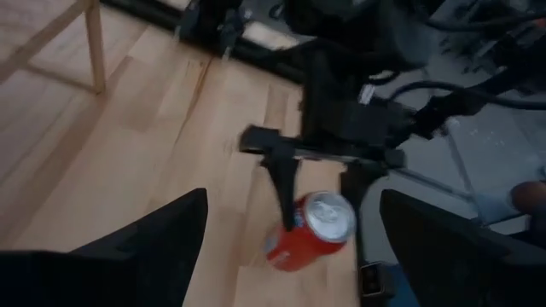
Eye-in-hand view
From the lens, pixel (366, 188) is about 0.296 m away.
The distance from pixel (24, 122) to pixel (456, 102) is 0.837 m.
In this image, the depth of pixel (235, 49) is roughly 0.615 m.
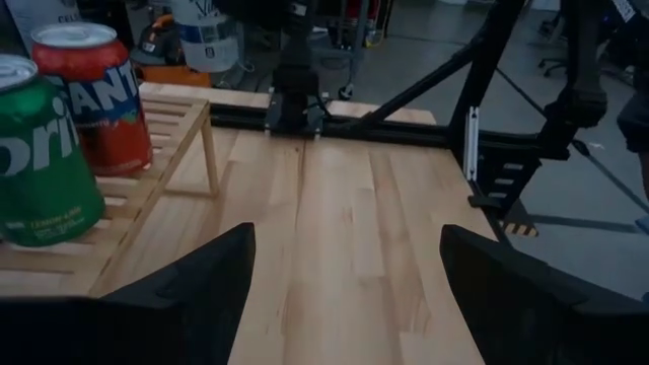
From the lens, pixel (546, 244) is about 1.818 m away.
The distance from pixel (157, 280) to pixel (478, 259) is 0.077 m.
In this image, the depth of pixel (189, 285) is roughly 0.064 m.
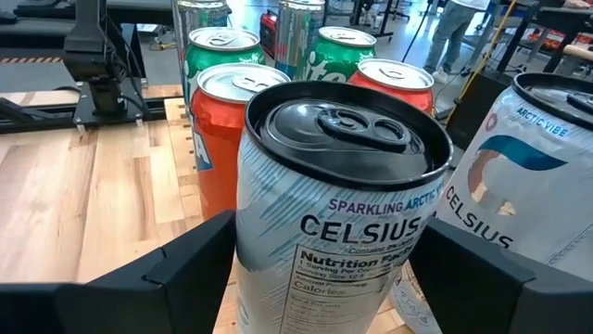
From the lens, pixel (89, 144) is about 0.580 m away.
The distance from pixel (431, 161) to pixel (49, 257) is 0.485 m.
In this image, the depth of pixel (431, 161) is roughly 0.077 m.
